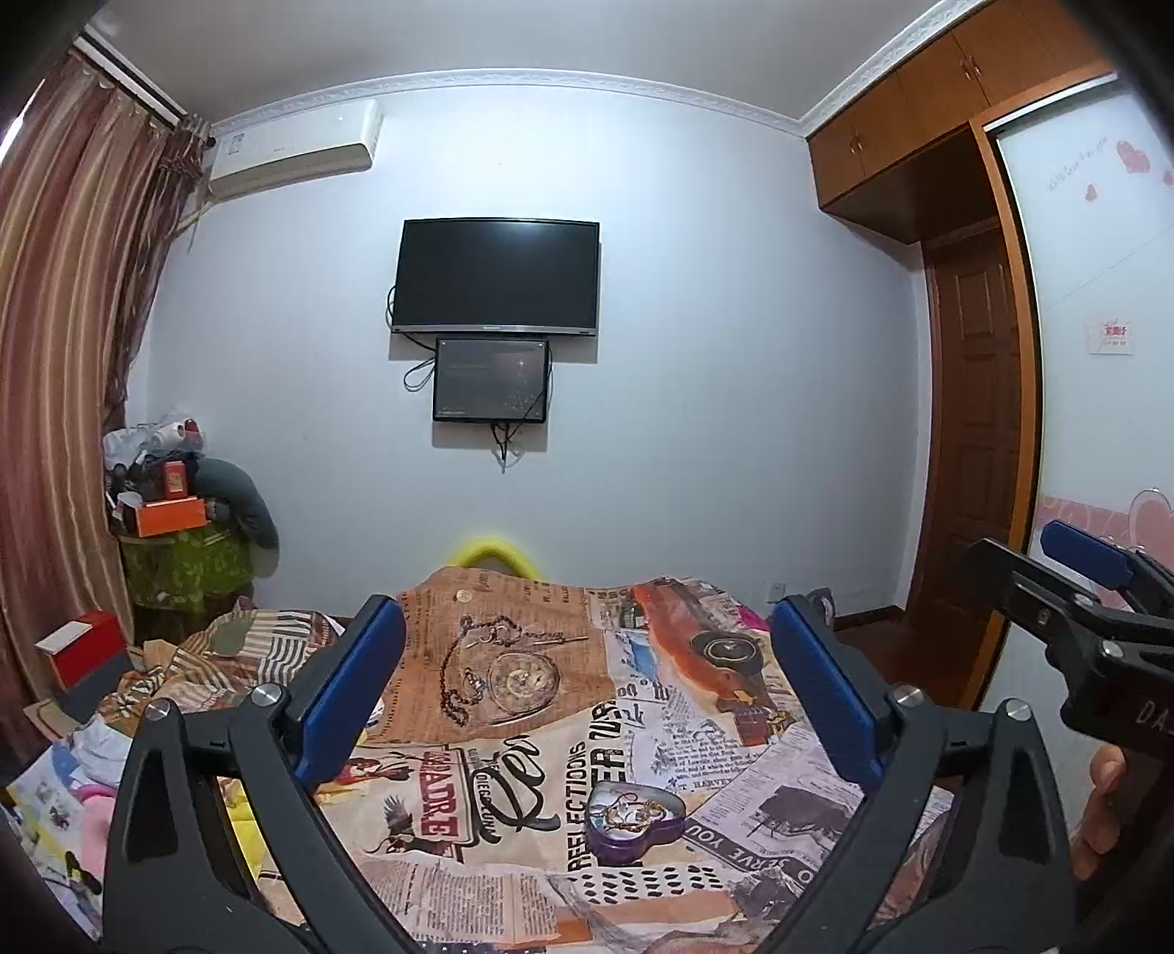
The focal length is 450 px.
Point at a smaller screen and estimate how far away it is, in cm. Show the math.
Position in the image: (490, 380)
Edge pixels: (434, 383), (549, 386)
Apparent size = sqrt((549 - 434)**2 + (386 - 383)**2) = 115 px
Real size ~ 39.9 cm
Depth = focal length * real size / apparent size = 450 * 39.9 / 115 = 156.1 cm
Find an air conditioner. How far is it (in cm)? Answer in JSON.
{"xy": [294, 151], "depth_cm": 117.2}
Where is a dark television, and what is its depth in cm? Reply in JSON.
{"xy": [497, 277], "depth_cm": 144.3}
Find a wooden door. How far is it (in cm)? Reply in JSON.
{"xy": [976, 441], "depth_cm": 147.1}
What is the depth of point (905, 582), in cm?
192.4
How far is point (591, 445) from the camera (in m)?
1.64
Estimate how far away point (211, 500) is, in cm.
115.7
